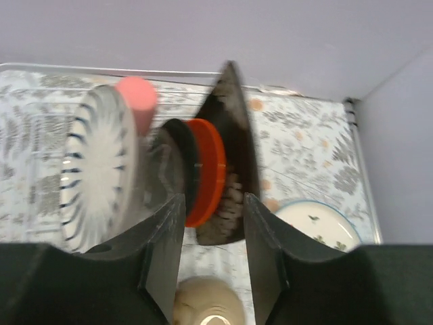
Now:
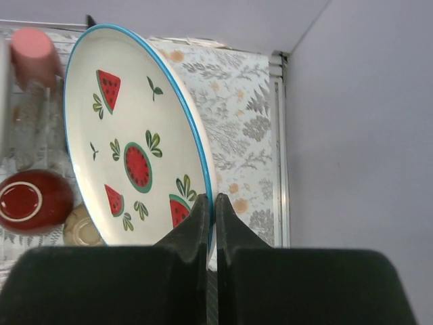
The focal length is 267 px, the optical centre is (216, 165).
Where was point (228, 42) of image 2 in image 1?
[301, 90]
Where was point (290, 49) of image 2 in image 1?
[361, 96]
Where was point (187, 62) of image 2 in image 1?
[267, 111]
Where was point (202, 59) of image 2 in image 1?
[281, 107]
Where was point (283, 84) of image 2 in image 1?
[358, 132]
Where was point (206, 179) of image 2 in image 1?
moved
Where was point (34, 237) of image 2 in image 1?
out of view
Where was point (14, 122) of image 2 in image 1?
hidden
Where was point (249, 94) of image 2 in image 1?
[333, 143]
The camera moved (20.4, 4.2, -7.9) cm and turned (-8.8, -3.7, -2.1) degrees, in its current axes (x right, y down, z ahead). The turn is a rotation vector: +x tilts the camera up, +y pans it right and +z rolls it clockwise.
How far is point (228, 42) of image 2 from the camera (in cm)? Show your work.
Match in image 1: (301, 90)
Lens distortion: small
Without the rotation = (301, 90) rotated by (8.8, 3.7, 2.1) degrees = (330, 45)
Shift in x = 330 - 228 = 102 px
Pixels from centre = 330 - 216 = 114 px
Depth = (focal length · move right - pixels from centre · move ahead) / shift = (267 · 20.4 - 114 · (-7.9)) / 102 = (5446.8 - (-900.6)) / 102 = 6347.4 / 102 = 62.2 cm
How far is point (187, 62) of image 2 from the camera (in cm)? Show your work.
Match in image 1: (267, 111)
Lens distortion: small
Without the rotation = (267, 111) rotated by (8.8, 3.7, 2.1) degrees = (291, 68)
Shift in x = 291 - 187 = 104 px
Pixels from centre = 291 - 216 = 75 px
Depth = (focal length · move right - pixels from centre · move ahead) / shift = (267 · 20.4 - 75 · (-7.9)) / 104 = (5446.8 - (-592.5)) / 104 = 6039.3 / 104 = 58.1 cm
